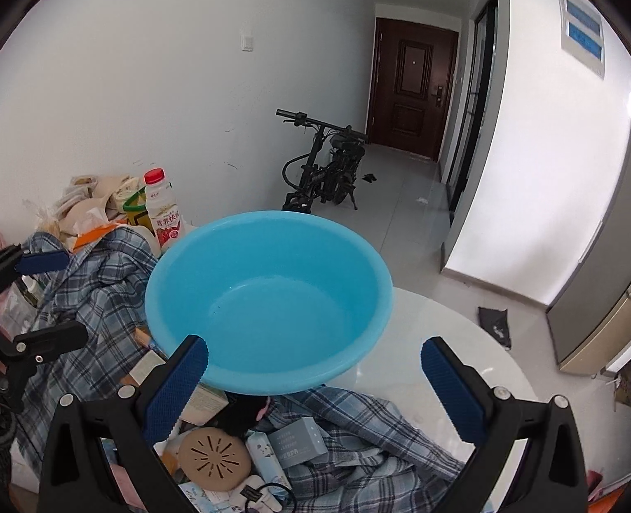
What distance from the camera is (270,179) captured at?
1641mm

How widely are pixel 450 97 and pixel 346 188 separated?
278.0 cm

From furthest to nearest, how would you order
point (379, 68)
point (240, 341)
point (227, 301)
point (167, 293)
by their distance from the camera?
point (379, 68) > point (227, 301) > point (240, 341) > point (167, 293)

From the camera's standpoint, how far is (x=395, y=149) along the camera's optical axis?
3.69 metres

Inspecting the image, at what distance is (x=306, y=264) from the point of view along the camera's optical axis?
42.3 centimetres

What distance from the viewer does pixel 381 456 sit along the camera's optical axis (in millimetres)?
210

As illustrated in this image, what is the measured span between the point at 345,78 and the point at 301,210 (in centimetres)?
191.4

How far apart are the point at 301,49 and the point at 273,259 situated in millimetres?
1713

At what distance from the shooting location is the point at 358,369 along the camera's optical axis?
1.083 ft

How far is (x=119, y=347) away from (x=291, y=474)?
30.7 cm

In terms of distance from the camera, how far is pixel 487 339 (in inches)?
14.43

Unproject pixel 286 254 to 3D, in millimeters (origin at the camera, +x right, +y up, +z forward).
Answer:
(-49, 3, 427)

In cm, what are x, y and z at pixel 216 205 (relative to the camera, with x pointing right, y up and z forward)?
(-51.1, 26.7, 122.7)

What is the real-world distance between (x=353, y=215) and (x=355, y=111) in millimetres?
1758

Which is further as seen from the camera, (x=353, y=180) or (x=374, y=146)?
(x=374, y=146)

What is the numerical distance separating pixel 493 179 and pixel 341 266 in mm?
1222

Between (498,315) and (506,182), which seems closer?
(506,182)

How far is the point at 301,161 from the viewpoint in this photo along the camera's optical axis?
1.93 metres

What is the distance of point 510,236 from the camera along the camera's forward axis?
1189 mm

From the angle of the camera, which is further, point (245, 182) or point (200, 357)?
point (245, 182)

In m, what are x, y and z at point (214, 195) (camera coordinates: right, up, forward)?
(-0.506, 0.311, 1.180)

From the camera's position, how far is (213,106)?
94.0cm

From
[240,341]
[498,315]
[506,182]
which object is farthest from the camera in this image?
[498,315]
